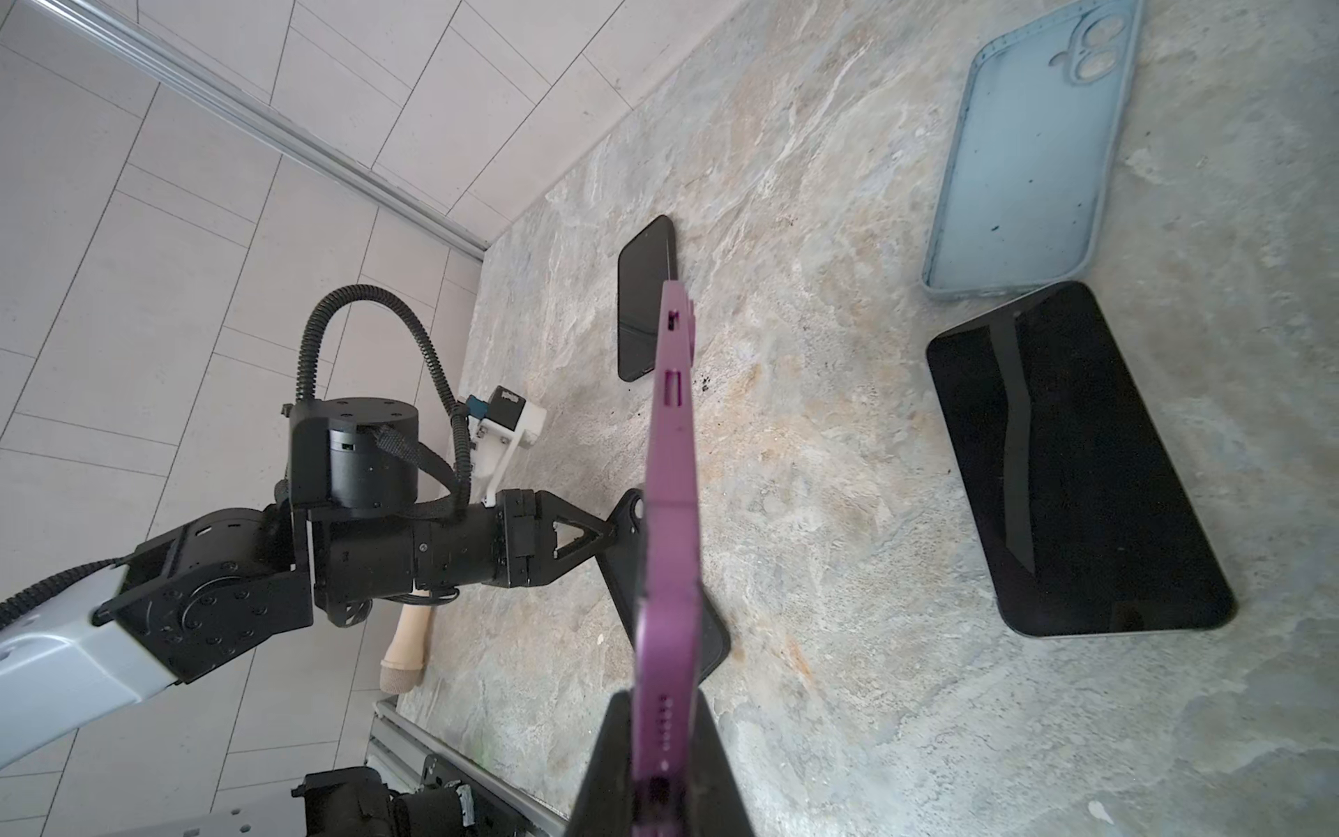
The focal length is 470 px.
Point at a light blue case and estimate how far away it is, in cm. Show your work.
Location: (1035, 160)
Edge pixels: (955, 130), (1112, 164)
Size in pixels = √((1112 − 955)² + (164 − 130)²) = 161 px
Physical size ≈ 8.3 cm
Distance = focal length × physical size ÷ size in pixels = 470 × 8.3 ÷ 161 = 24.2 cm
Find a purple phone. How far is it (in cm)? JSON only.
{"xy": [670, 506], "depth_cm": 6.8}
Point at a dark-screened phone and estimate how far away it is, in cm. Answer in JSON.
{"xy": [1072, 464], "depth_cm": 20.4}
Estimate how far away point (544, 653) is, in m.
0.443
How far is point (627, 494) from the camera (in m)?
0.412
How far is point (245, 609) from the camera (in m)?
0.256
